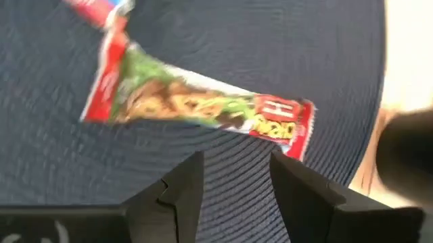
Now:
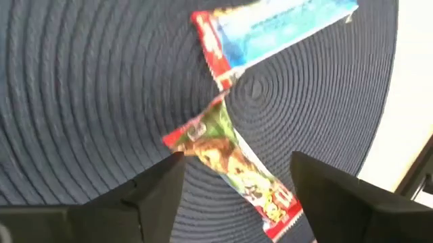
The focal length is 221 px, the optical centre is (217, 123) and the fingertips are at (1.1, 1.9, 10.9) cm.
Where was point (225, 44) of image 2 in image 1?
out of view
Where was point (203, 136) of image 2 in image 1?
[131, 90]
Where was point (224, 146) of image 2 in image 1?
[159, 88]
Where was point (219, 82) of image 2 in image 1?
[110, 29]
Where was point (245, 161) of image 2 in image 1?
[191, 91]
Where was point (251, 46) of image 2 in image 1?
out of view
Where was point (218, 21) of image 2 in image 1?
out of view
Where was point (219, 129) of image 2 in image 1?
[142, 74]
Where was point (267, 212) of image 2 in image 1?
[267, 132]
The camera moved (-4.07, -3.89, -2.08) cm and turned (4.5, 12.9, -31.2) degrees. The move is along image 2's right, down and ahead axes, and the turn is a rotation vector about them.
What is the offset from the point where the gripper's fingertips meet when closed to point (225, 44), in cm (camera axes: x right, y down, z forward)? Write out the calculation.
Same point in image 1: out of view, so can't triangulate
Depth by eye ≈ 11.7 cm
Right of the camera = (x - centre x) × depth / focal length = (225 - 217) × 11.7 / 221 = 0.4 cm
Down from the camera = (y - centre y) × depth / focal length = (44 - 123) × 11.7 / 221 = -4.2 cm
Offset = (right, down, depth) - fingertips = (0.4, -4.2, 11.7) - (1.1, 1.9, 10.9) = (-0.7, -6.1, 0.8) cm
Between the fingers? no
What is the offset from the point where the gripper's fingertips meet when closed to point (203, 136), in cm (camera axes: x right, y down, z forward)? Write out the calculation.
Same point in image 1: (131, 90)
Lens distortion: small
Corrected for the turn = (131, 90) rotated by (-4.5, -12.9, 31.2) degrees = (101, 47)
Shift in x = 101 - 203 = -102 px
Pixels from centre = 101 - 217 = -116 px
Depth = (focal length × move right - pixels from centre × move ahead) / shift = (221 × (-4.07) - (-116) × (-2.08)) / (-102) = (-899.47 - 241.28) / (-102) = -1140.75 / (-102) = 11.2 cm
Right of the camera = (x - centre x) × depth / focal length = (203 - 217) × 11.2 / 221 = -0.7 cm
Down from the camera = (y - centre y) × depth / focal length = (136 - 123) × 11.2 / 221 = 0.7 cm
Offset = (right, down, depth) - fingertips = (-0.7, 0.7, 11.2) - (1.1, 1.9, 10.9) = (-1.8, -1.2, 0.3) cm
Between the fingers? maybe
